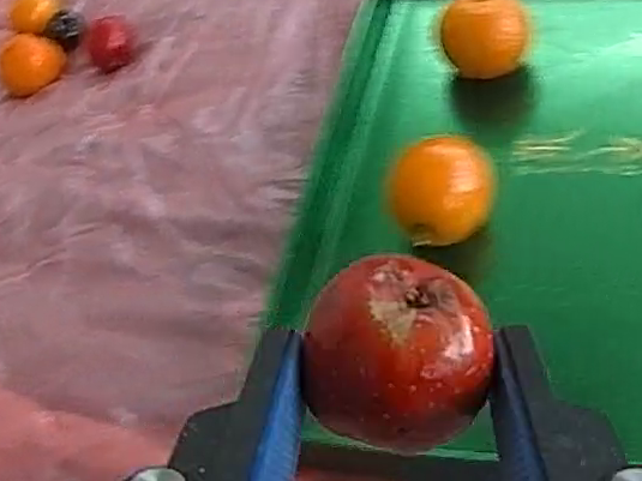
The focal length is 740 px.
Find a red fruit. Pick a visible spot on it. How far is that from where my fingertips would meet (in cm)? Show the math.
Where the fingertips would meet: at (400, 358), depth ≈ 12.9 cm
Red fruit: at (400, 344), depth ≈ 10.6 cm
Ahead = object depth - fingertip depth = 10.6 - 12.9 = -2.3 cm
Right of the fingertips ≈ 0.0 cm
Down from the fingertips ≈ -0.9 cm
Straight-line distance = sqrt(ahead^2 + right^2 + down^2) = sqrt((-2.3)^2 + 0.0^2 + (-0.9)^2) = 2.5 cm
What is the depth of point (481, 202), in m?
0.277
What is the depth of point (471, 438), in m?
0.237
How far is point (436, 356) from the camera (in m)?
0.106
